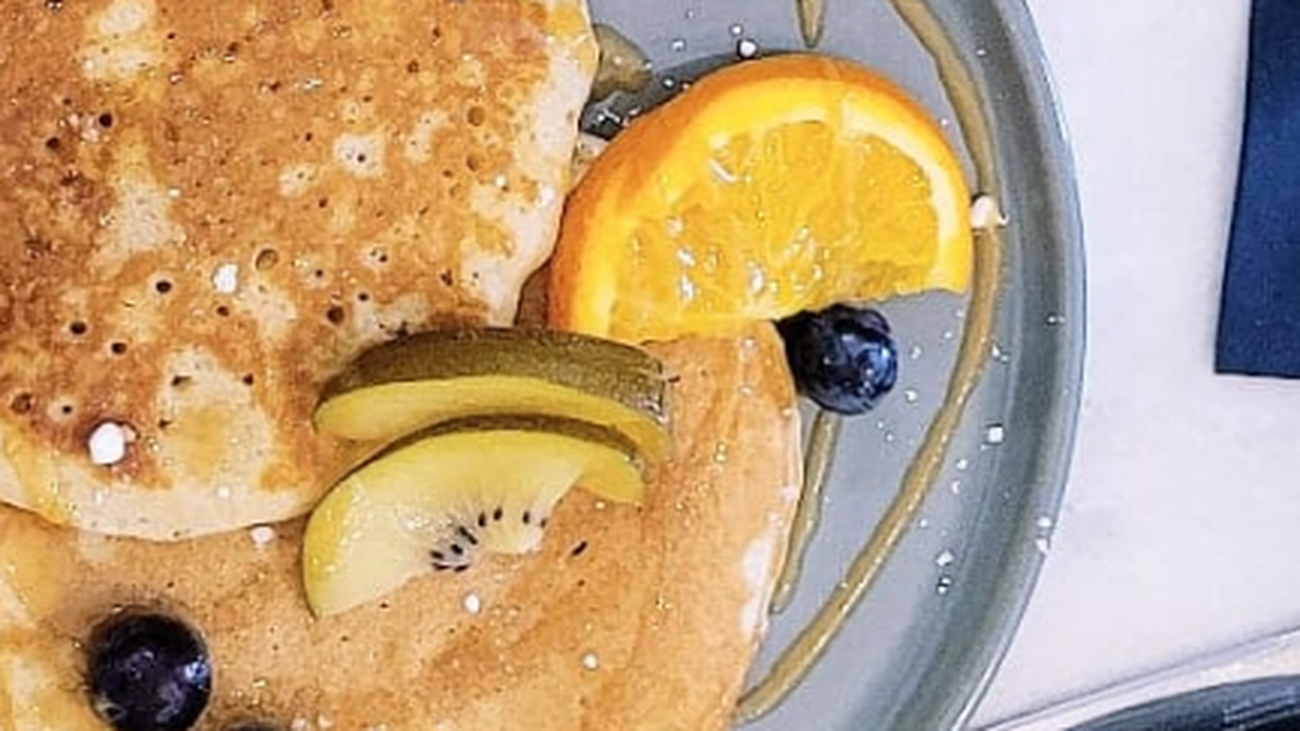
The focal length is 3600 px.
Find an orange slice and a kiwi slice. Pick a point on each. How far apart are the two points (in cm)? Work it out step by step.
Orange slice: pixel (762, 206), depth ≈ 49.6 cm
Kiwi slice: pixel (455, 503), depth ≈ 48.7 cm
Offset across the image ≈ 5.8 cm
Depth offset = 49.6 - 48.7 = 0.9 cm
Straight-line distance = sqrt(offset across the image^2 + depth offset^2) = sqrt(5.8^2 + 0.9^2) = 5.9 cm
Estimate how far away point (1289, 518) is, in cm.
54.2
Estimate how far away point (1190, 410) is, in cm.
53.9
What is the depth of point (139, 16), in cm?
49.8
